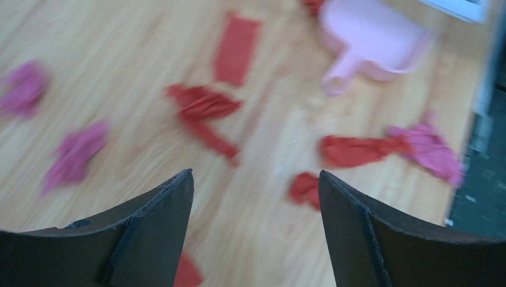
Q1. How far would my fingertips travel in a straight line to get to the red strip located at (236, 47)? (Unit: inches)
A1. approximately 9.6 inches

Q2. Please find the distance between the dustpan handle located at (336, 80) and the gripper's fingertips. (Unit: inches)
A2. approximately 9.6 inches

